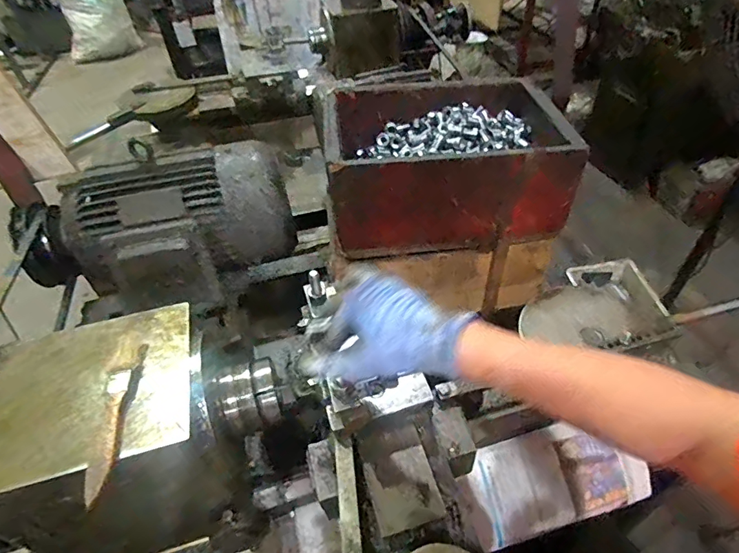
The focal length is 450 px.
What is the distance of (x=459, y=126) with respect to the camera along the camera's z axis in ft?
2.342

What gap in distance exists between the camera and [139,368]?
408mm

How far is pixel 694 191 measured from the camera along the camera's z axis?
2.017m

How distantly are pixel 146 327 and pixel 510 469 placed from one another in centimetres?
46.8

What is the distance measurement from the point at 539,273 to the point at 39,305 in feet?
3.971

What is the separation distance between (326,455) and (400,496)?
0.100 m

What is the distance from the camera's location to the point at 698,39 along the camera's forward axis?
188.7 cm

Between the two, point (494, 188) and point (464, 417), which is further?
point (494, 188)

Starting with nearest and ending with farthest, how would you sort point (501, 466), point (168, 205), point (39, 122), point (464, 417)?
1. point (464, 417)
2. point (501, 466)
3. point (168, 205)
4. point (39, 122)

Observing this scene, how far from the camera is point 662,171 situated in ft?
6.975

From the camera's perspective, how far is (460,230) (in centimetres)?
66.9

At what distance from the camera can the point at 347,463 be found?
1.505 feet

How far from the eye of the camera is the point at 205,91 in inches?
51.01

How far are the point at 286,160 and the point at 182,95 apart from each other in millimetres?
304

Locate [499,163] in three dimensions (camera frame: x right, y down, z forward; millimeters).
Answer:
(174, -149, 600)

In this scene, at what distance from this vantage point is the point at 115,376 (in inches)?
15.70

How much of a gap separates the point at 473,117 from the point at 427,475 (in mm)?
534

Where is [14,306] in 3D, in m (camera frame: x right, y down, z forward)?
(-0.857, 0.074, 1.152)

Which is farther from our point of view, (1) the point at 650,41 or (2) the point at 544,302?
(1) the point at 650,41

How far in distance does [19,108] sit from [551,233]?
848mm

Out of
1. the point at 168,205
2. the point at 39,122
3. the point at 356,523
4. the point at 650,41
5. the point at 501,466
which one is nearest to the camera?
the point at 356,523

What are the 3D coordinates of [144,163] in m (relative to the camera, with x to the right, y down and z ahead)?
(-0.321, -0.161, 0.678)

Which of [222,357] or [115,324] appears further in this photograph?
[222,357]
